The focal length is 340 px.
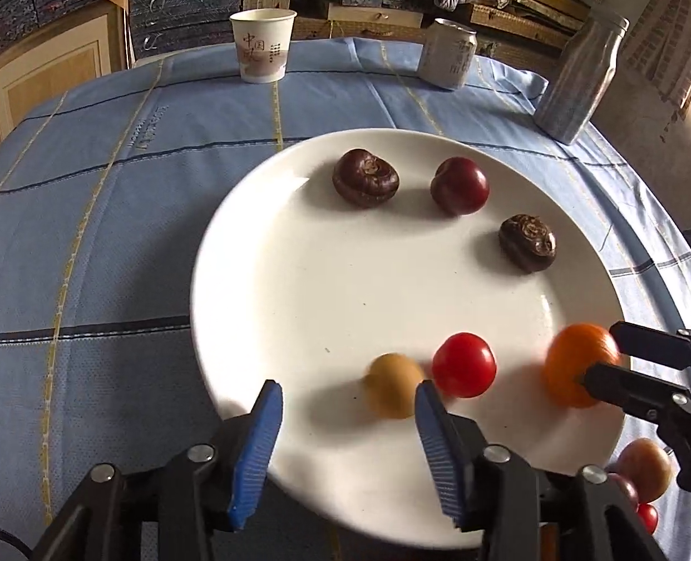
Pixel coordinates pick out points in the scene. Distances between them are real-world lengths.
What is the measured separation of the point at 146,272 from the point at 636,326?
29.1cm

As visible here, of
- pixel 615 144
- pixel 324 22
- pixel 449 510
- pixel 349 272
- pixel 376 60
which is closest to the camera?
pixel 449 510

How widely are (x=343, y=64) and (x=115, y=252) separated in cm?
36.3

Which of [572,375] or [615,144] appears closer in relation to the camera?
[572,375]

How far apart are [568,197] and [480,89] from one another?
0.753 feet

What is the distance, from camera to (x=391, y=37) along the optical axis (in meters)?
1.025

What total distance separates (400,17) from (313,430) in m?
1.334

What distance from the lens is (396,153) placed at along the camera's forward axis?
0.769ft

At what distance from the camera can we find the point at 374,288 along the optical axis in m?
0.187

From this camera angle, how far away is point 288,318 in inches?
6.66

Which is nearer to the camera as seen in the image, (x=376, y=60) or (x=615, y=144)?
(x=376, y=60)

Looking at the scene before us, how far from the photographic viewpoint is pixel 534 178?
293 millimetres

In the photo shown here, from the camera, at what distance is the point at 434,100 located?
1.169ft

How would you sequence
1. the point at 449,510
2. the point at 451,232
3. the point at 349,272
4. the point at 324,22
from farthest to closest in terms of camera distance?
the point at 324,22
the point at 451,232
the point at 349,272
the point at 449,510

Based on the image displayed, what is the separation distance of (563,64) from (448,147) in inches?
10.54

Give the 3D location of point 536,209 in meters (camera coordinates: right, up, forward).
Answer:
(0.143, 0.056, 0.226)

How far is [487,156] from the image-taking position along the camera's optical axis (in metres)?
0.235

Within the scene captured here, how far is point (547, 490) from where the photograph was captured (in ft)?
0.200

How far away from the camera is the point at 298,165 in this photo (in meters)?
0.206

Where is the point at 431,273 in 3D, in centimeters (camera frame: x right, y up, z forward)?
(5.1, 0.4, 19.9)

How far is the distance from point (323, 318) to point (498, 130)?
0.317 meters

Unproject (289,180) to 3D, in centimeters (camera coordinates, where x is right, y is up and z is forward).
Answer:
(-3.4, 6.2, 20.3)

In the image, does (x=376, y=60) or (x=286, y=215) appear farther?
(x=376, y=60)
